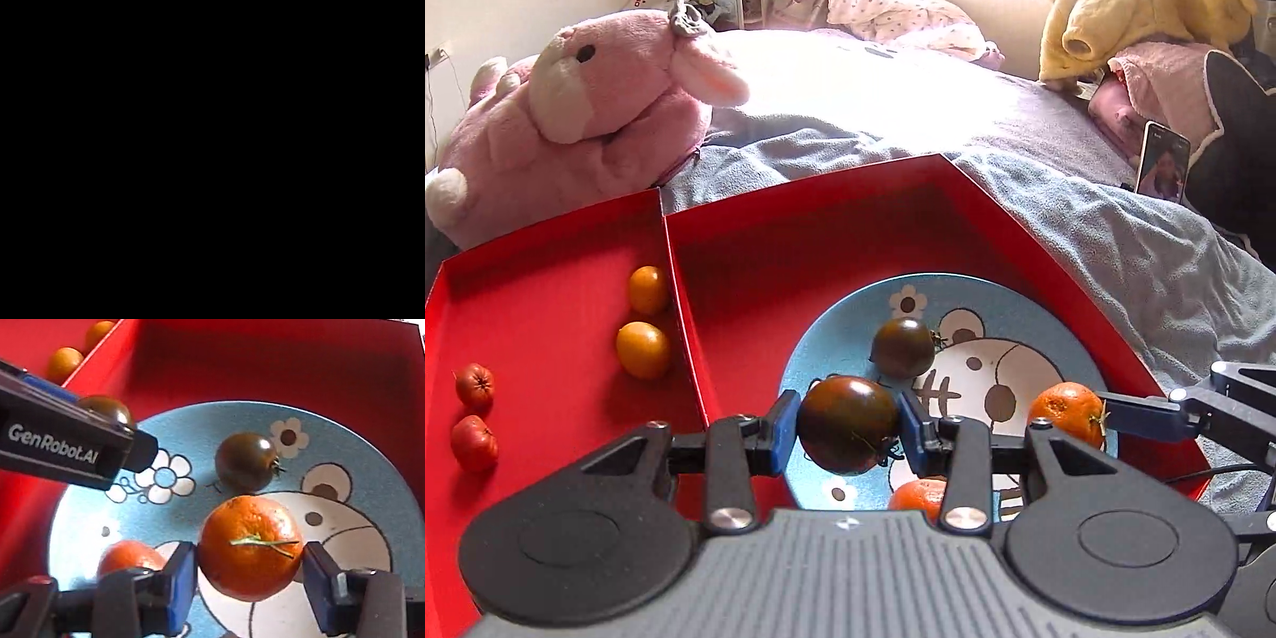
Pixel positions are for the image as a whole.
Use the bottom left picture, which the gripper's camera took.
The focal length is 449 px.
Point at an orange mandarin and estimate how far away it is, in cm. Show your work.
Location: (251, 548)
Edges: (240, 600), (260, 496)
Size in the image = √((260 - 240)² + (600 - 496)²) = 106 px
Physical size ≈ 3.4 cm
Depth = focal length × physical size / size in the image = 449 × 3.4 / 106 = 14.4 cm
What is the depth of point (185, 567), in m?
0.12
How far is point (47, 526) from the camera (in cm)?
24.2
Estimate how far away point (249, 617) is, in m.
0.22
